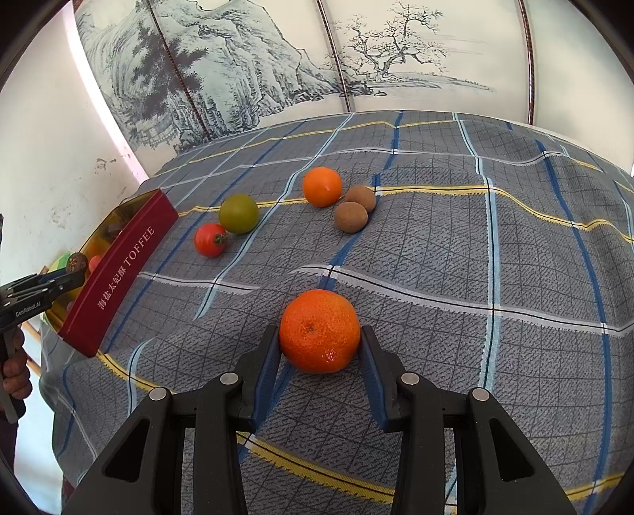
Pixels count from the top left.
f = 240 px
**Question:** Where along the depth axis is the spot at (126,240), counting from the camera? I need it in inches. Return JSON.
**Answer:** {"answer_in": 8.6}

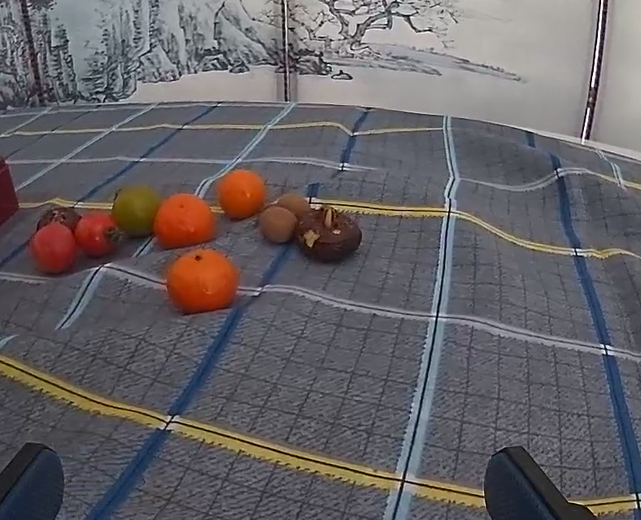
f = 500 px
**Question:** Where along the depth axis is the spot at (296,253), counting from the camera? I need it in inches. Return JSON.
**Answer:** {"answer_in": 12.8}

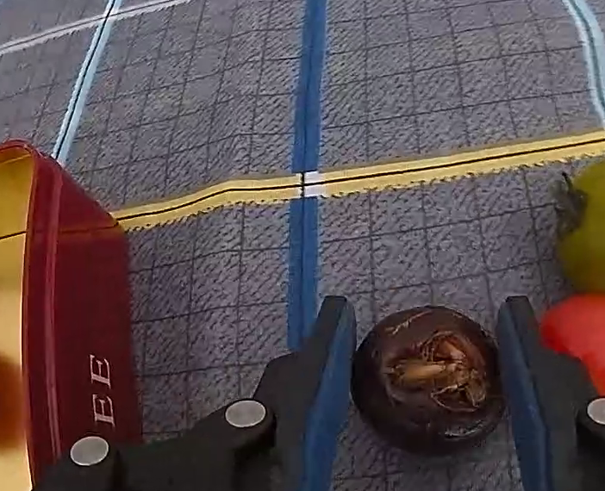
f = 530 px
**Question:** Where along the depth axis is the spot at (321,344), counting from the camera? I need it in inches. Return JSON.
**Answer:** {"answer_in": 4.3}

